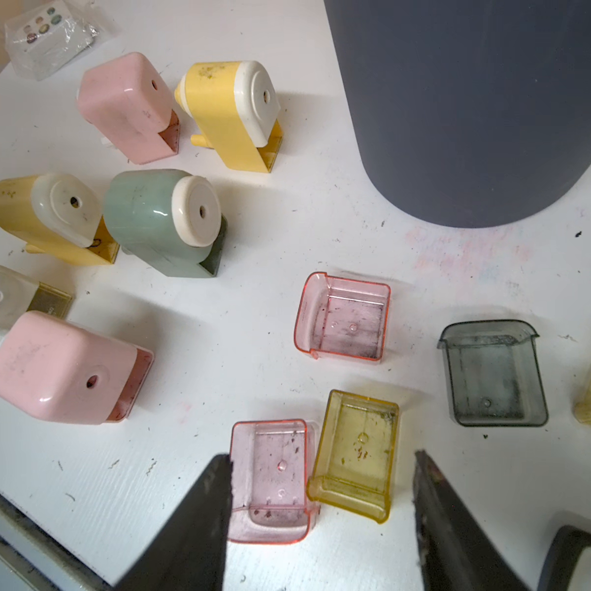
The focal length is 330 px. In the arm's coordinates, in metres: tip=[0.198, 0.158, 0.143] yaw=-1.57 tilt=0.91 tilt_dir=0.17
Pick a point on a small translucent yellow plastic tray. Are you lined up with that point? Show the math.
Small translucent yellow plastic tray: at (355, 449)
Where the gripper would land, going straight down: (368, 464)
Offset right in the image ≈ -0.008 m
Offset up in the image ≈ 0.008 m
Image right, in the arm's axes = (cos(yaw), sin(yaw)) = (cos(-1.57), sin(-1.57)) = (0.001, -1.000)
Image up, in the arm's axes = (-sin(yaw), cos(yaw)) = (1.000, 0.001)
Move = offset right × image right + offset up × image up = -0.008 × (0.001, -1.000) + 0.008 × (1.000, 0.001) = (0.008, 0.008) m
New position = tip + move = (0.198, 0.158) + (0.008, 0.008) = (0.206, 0.166) m
Distance to move = √(0.008² + 0.008²) = 0.011 m
Lined up (within 0.02 m)? 0.011 < 0.02, so yes
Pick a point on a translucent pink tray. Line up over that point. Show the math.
Translucent pink tray: at (270, 476)
Where the gripper would land, going straight down: (368, 464)
Offset right in the image ≈ -0.069 m
Offset up in the image ≈ -0.008 m
Image right, in the arm's axes = (cos(yaw), sin(yaw)) = (cos(-1.57), sin(-1.57)) = (0.001, -1.000)
Image up, in the arm's axes = (-sin(yaw), cos(yaw)) = (1.000, 0.001)
Move = offset right × image right + offset up × image up = -0.069 × (0.001, -1.000) + (-0.008) × (1.000, 0.001) = (-0.008, 0.069) m
New position = tip + move = (0.198, 0.158) + (-0.008, 0.069) = (0.190, 0.227) m
Distance to move = √((-0.008)² + 0.069²) = 0.069 m
Lined up before moving (within 0.02 m)? 0.069 ≥ 0.02, so no
